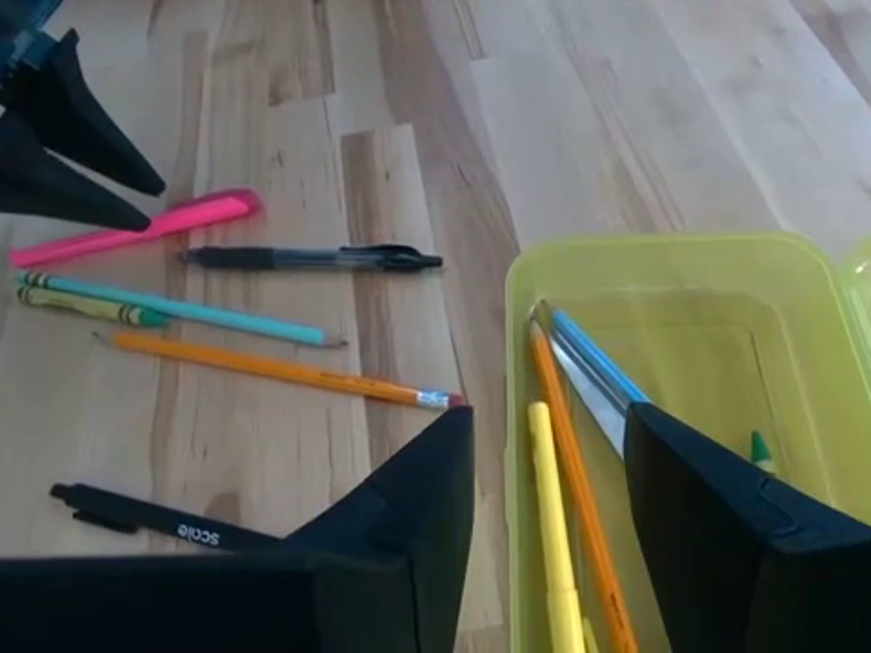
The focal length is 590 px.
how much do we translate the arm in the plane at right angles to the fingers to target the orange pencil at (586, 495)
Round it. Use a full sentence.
The end effector points straight at the orange pencil at (586, 495) after shifting 3 centimeters right and 9 centimeters down.
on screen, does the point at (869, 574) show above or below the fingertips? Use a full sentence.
The point at (869, 574) appears below the fingertips in the picture.
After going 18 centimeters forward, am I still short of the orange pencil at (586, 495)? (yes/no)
No
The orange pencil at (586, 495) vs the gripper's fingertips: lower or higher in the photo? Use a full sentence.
The orange pencil at (586, 495) is lower in the photo.
